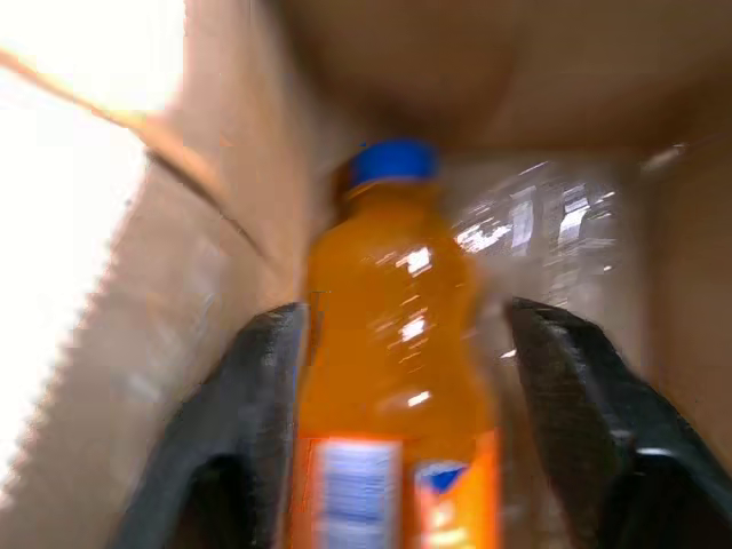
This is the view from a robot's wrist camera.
> How far apart, point to point, are pixel (403, 452) and pixel (548, 336)? Answer in millimetres.
Approximately 53 mm.
> Camera-to-pixel (403, 452) range? Answer in millimetres.
Looks like 114 mm.
> Give the depth of pixel (212, 402) relative to the camera. Answer in millimetres.
Roughly 66 mm from the viewpoint.
> Could you work out the distance between pixel (434, 494) and pixel (480, 439)? Answer in millimetres.
It comes to 19 mm.
> Pixel (480, 439) or pixel (569, 507), farther from camera?
Pixel (480, 439) is the more distant one.
> Give me the depth of pixel (605, 350). Answer in millimetres.
The camera is 74 mm from pixel (605, 350).
